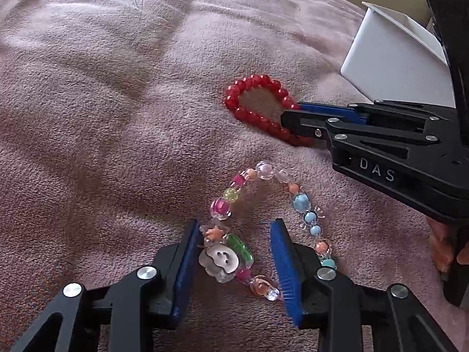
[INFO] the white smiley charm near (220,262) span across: 1.7cm.
